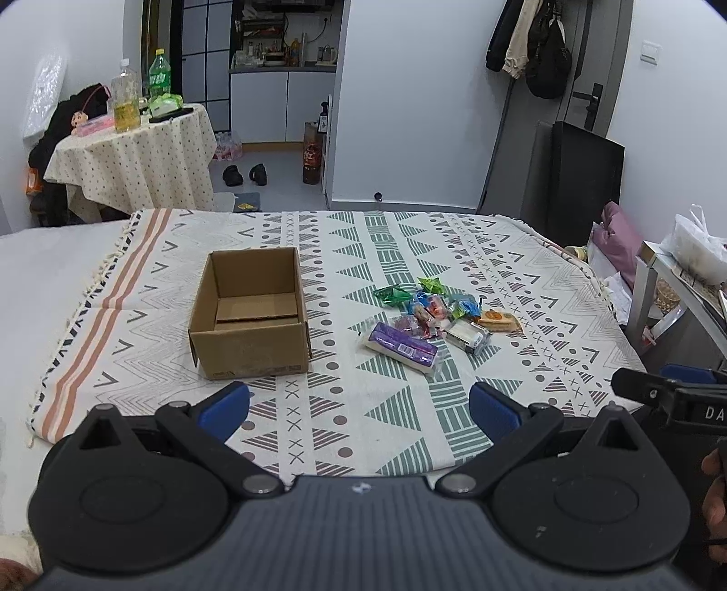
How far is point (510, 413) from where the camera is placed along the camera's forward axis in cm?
9.9

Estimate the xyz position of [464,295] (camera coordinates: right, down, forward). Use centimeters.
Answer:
(20.5, -1.4, 64.5)

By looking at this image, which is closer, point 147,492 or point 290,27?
point 147,492

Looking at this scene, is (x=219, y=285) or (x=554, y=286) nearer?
(x=219, y=285)

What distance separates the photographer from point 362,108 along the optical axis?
1.519 meters

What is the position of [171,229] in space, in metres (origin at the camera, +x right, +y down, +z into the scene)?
(-0.493, -0.192, 0.771)

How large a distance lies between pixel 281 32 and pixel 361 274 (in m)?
2.988

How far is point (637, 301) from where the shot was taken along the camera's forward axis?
1.913 ft

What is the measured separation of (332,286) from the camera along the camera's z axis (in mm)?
649

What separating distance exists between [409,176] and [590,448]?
1924 mm

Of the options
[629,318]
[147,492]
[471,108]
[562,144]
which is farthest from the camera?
[471,108]

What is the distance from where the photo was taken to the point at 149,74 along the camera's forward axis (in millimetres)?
793

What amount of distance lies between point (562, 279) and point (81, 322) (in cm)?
106.1

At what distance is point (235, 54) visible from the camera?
2241 mm

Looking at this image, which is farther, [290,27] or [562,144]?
[290,27]

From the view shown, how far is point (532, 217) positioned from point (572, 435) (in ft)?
3.472

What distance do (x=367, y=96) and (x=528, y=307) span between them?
4.485 feet

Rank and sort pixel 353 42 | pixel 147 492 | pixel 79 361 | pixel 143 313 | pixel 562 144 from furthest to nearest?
pixel 353 42 > pixel 562 144 > pixel 143 313 > pixel 79 361 > pixel 147 492

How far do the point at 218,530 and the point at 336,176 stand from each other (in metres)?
1.872

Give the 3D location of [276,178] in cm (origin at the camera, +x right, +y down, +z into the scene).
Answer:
(-58.9, -86.9, 221.0)

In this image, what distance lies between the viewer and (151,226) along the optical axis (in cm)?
76.1

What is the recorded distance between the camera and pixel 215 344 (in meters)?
0.399

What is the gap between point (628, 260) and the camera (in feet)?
2.329
